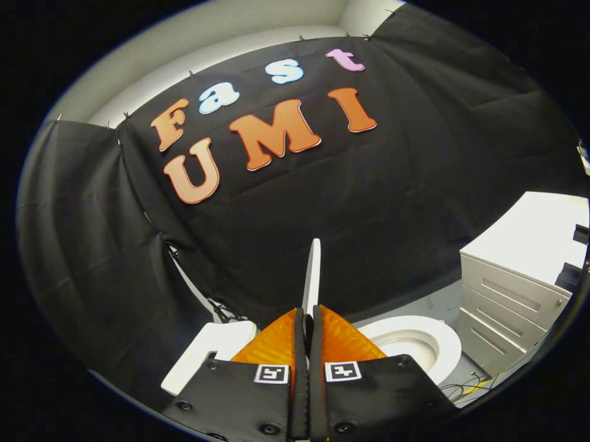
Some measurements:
Operator: Am I right that the white tank is closer to the camera than pixel (363, 195), or not? Write 1 for yes and 0 for no.
Robot: 1
